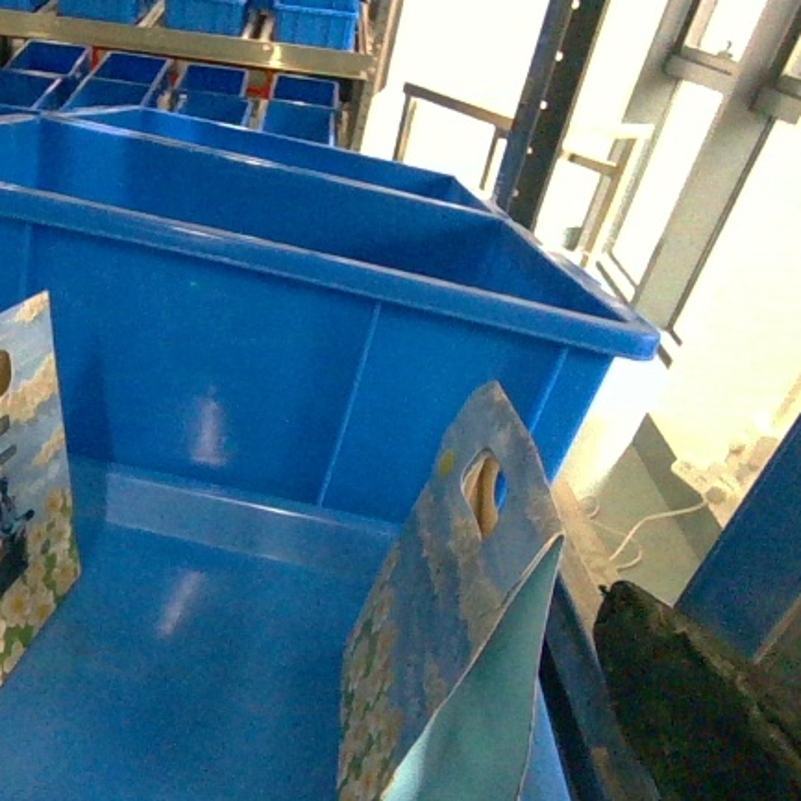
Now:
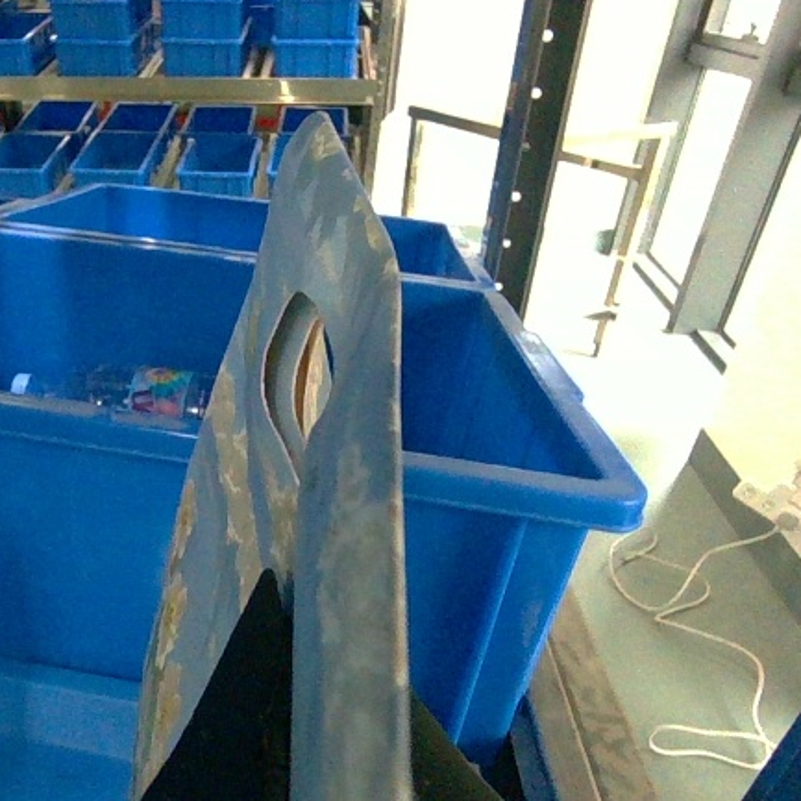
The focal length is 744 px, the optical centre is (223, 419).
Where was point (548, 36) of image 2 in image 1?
[576, 4]
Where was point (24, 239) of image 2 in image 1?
[94, 133]
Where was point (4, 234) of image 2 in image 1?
[76, 126]
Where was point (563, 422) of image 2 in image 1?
[586, 292]
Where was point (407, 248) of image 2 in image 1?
[420, 191]
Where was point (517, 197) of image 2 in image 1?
[530, 147]
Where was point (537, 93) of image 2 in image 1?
[559, 53]
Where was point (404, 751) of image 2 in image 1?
on the gripper
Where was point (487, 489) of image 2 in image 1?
[543, 317]
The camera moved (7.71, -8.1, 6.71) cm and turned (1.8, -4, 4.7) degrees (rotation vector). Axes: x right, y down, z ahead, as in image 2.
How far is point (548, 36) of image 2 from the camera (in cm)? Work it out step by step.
Same point in image 1: (576, 4)
Lens distortion: small
Without the rotation = (576, 4) rotated by (-1.8, 4, -4.7) degrees = (599, -9)
Shift in x = 599 - 548 = 51 px
Pixels from centre = 599 - 223 = 376 px
Depth = (focal length * move right - pixels from centre * move ahead) / shift = (744 * 7.71 - 376 * 6.71) / 51 = (5736.24 - 2522.96) / 51 = 3213.28 / 51 = 63.0 cm
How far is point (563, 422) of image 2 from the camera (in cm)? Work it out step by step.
Same point in image 1: (586, 292)
Lens distortion: small
Without the rotation = (586, 292) rotated by (-1.8, 4, -4.7) degrees = (639, 279)
Shift in y = 279 - 422 = -143 px
Pixels from centre = 279 - 419 = -140 px
Depth = (focal length * move down - pixels from centre * move ahead) / shift = (744 * (-8.1) - (-140) * 6.71) / (-143) = (-6026.4 - (-939.4)) / (-143) = -5087 / (-143) = 35.6 cm
